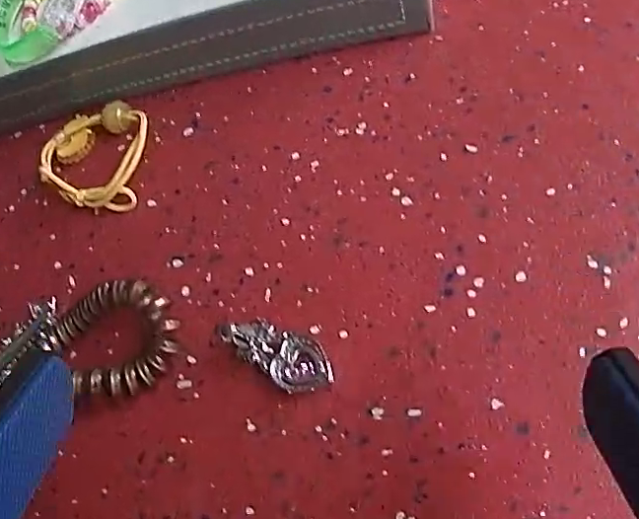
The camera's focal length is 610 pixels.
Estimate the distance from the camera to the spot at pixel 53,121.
roughly 10.2 in
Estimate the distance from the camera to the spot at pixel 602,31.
roughly 8.2 in
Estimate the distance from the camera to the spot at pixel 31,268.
roughly 8.9 in
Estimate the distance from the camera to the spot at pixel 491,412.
roughly 6.4 in
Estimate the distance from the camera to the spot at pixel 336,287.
roughly 7.5 in
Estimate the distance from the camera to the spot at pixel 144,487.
roughly 7.0 in
